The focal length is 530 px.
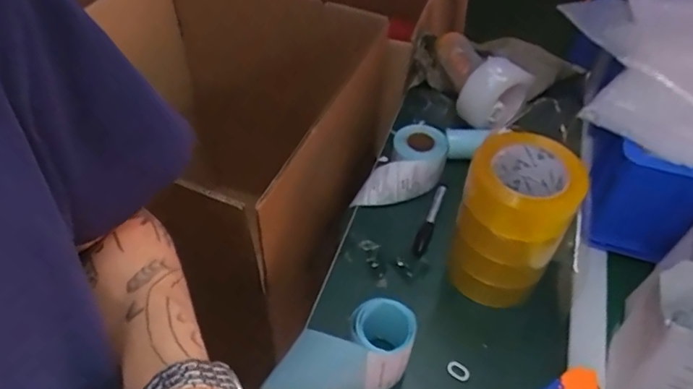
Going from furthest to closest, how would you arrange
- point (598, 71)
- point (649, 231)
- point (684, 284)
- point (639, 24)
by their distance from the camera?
1. point (598, 71)
2. point (639, 24)
3. point (649, 231)
4. point (684, 284)

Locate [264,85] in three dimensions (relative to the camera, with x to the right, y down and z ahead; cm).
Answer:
(-15.1, -20.0, 97.8)

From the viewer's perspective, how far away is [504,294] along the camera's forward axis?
614mm

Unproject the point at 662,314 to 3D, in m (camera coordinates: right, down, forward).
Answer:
(0.309, 0.118, 0.521)

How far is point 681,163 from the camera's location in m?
0.58

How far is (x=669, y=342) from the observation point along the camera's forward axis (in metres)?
0.47

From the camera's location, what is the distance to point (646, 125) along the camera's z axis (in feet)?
1.98

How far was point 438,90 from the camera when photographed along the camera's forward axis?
911 millimetres

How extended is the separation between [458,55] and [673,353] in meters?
0.57

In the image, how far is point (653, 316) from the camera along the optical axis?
0.54 metres

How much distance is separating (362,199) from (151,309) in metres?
0.47

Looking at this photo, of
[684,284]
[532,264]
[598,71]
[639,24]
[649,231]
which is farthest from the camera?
[598,71]

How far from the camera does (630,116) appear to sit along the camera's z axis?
61.8 centimetres

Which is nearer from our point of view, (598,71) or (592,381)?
(592,381)

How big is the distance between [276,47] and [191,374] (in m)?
0.76

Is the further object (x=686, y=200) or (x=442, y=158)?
(x=442, y=158)

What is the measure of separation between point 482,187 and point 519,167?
84mm

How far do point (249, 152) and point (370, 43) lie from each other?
1.234ft

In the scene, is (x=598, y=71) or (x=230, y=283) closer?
(x=230, y=283)

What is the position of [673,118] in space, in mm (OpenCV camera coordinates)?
(369, -85, 601)

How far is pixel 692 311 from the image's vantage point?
1.612ft

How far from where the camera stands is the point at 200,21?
3.282 ft

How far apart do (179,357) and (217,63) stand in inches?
32.55
